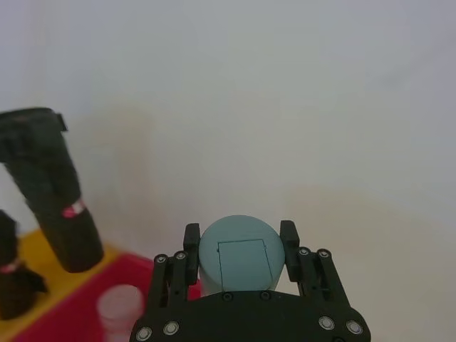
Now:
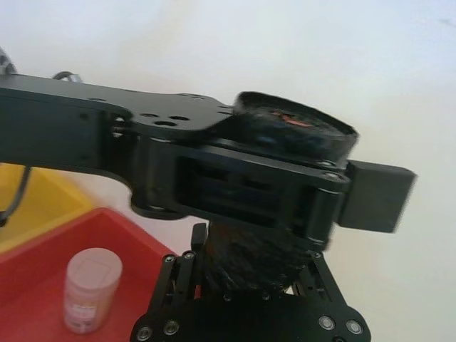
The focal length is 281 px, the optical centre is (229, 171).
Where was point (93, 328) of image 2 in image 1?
out of view
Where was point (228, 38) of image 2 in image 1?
[163, 93]
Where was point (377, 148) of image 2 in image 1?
[293, 135]
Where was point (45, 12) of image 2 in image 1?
hidden
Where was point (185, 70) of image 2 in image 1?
[143, 127]
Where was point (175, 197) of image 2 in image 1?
moved
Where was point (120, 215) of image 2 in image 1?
[137, 257]
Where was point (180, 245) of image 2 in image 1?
hidden
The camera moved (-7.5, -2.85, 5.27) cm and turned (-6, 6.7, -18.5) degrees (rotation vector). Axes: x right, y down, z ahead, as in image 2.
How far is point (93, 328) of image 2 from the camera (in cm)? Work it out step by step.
Match in image 1: out of view, so can't triangulate
Depth ~ 29.2 cm
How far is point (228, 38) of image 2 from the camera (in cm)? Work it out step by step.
Match in image 1: (163, 93)
Lens distortion: small
With the camera's turn undone = (163, 93) rotated by (6, -6.7, 18.5) degrees = (160, 34)
Shift in x = 160 - 228 = -68 px
Pixels from centre = 160 - 229 = -69 px
Depth = (focal length * move right - pixels from centre * move ahead) / shift = (281 * (-7.5) - (-69) * 5.27) / (-68) = (-2107.5 - (-363.63)) / (-68) = -1743.87 / (-68) = 25.6 cm
